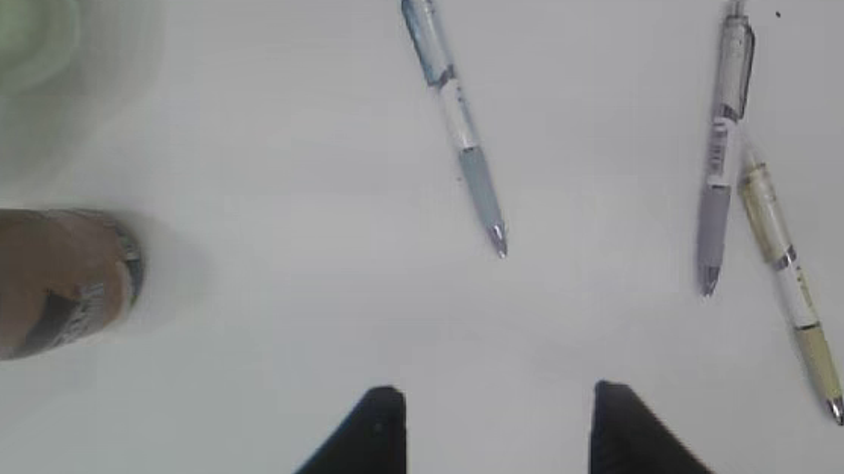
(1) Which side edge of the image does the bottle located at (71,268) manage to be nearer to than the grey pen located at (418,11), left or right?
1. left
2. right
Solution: 1
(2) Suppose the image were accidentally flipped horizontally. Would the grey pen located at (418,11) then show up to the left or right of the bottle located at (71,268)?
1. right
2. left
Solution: 2
